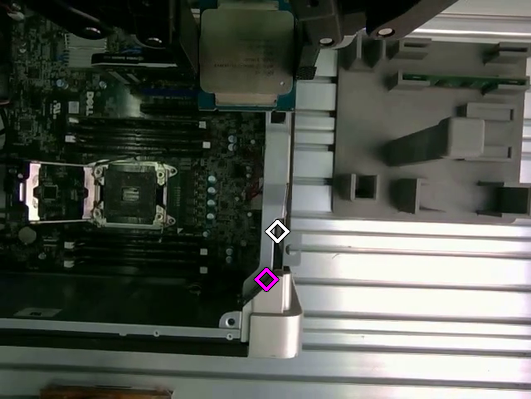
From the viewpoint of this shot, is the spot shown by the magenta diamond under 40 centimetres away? yes
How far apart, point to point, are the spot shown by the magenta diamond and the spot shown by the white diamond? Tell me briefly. Close to 3.4 centimetres.
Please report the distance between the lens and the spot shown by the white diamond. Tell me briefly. It's 23.6 centimetres away.
